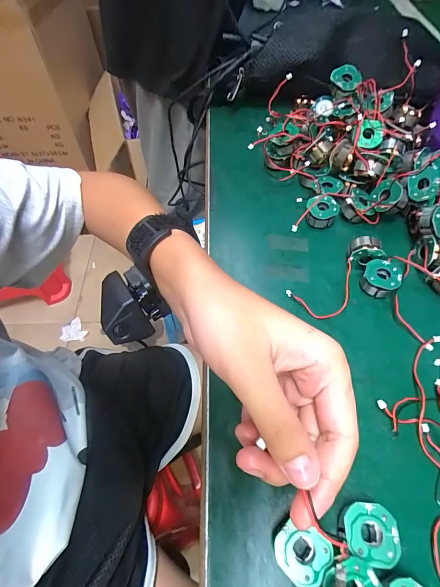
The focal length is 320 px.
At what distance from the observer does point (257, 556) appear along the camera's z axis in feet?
0.65

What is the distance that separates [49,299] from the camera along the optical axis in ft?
3.97

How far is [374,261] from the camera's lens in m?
0.29

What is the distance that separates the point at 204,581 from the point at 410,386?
0.20 metres

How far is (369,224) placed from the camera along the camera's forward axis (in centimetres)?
33.6

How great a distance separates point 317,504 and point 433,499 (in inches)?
5.49

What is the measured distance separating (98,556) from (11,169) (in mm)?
389

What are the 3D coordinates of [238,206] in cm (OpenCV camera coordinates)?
(2.2, -10.2, 37.5)

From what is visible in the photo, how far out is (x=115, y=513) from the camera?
1.214ft

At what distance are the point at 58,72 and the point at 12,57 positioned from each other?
209 millimetres

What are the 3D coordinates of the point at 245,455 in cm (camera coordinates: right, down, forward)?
(1.1, 7.0, 13.8)

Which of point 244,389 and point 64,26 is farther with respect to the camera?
point 64,26

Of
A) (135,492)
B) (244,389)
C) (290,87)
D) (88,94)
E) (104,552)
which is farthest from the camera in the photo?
(88,94)

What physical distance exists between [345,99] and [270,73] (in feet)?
0.39

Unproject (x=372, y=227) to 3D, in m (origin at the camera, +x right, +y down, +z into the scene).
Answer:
(0.162, -0.070, 0.339)

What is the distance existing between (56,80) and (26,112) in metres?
0.21

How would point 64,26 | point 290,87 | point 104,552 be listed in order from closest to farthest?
point 104,552
point 290,87
point 64,26

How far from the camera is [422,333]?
0.897 ft

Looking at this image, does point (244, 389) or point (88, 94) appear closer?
point (244, 389)

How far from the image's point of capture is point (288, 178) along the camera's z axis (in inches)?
14.80

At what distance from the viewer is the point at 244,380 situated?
0.440 ft

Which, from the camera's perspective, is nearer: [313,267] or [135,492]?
[313,267]

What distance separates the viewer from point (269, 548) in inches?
7.85
